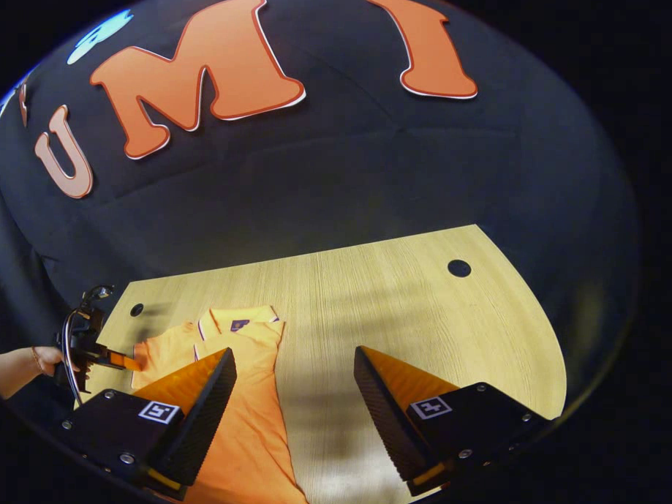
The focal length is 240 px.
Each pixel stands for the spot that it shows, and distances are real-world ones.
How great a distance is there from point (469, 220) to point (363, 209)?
296 mm

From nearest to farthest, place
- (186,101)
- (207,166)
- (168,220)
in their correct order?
(186,101) < (207,166) < (168,220)

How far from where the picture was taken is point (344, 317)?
0.416 meters

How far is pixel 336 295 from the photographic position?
46.4 cm

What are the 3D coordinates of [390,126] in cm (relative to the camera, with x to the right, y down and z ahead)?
(10.1, -23.1, 32.8)

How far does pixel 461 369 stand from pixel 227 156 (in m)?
0.557

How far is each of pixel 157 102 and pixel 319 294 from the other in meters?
0.521

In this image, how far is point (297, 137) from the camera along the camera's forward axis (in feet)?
1.088

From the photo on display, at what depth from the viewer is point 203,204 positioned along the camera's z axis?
0.410 metres

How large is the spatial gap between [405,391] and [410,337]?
301mm

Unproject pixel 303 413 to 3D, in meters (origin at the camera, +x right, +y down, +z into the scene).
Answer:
(-0.033, 0.271, 0.266)

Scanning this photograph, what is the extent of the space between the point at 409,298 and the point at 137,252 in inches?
27.78

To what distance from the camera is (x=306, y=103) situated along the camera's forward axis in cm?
28.6

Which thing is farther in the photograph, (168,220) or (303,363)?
(168,220)

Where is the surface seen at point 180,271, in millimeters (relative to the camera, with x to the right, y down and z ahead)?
(-444, 63, 567)

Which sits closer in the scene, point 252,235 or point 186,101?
point 186,101

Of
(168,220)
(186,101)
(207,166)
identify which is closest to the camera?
(186,101)

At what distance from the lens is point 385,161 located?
1.258ft

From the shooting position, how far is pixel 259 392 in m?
0.295

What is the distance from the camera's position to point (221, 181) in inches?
14.83

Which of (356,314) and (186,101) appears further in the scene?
(356,314)

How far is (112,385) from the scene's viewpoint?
0.271 metres

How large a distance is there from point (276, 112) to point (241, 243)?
0.345 metres
